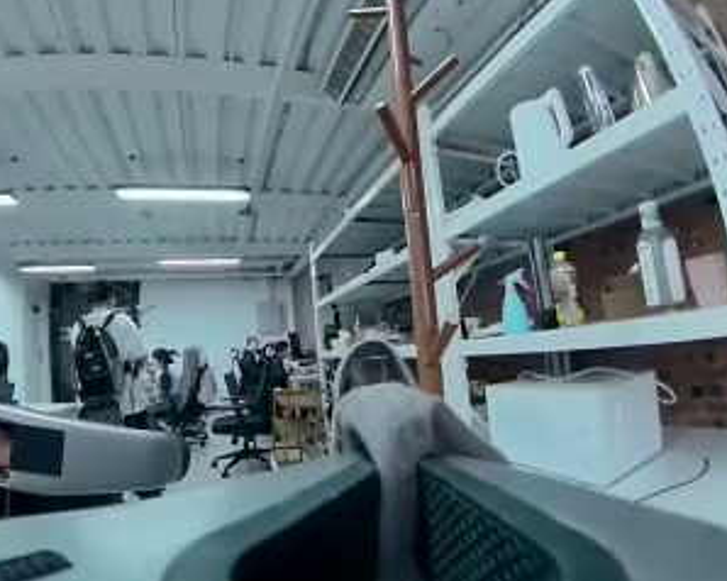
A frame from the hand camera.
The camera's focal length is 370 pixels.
Pixel column 481, row 296 and pixel column 635, row 274 differ in depth, and the closer of them is pixel column 635, row 274.
Pixel column 289, row 167 sits 3653mm from the camera.
Relative to the camera, pixel column 669, row 462 sits at a depth of 757mm.
